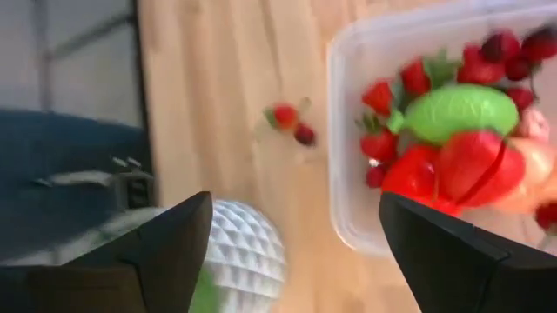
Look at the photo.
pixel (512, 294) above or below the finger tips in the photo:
Below
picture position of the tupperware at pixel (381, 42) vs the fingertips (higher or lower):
Higher
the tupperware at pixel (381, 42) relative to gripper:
Right 89 mm; up 63 mm; forward 199 mm
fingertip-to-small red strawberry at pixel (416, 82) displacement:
Right 103 mm; up 31 mm; forward 144 mm
